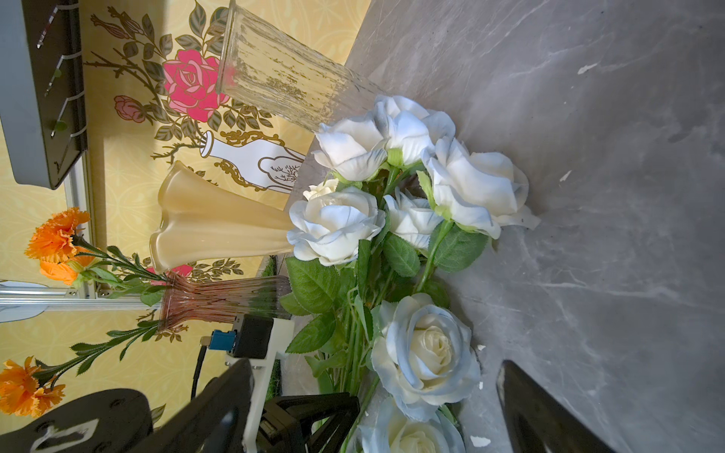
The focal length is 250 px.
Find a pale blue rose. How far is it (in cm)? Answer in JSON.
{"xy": [424, 361], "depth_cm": 18.4}
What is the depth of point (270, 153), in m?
0.624
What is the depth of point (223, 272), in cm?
84.5
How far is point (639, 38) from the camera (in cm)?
15.4
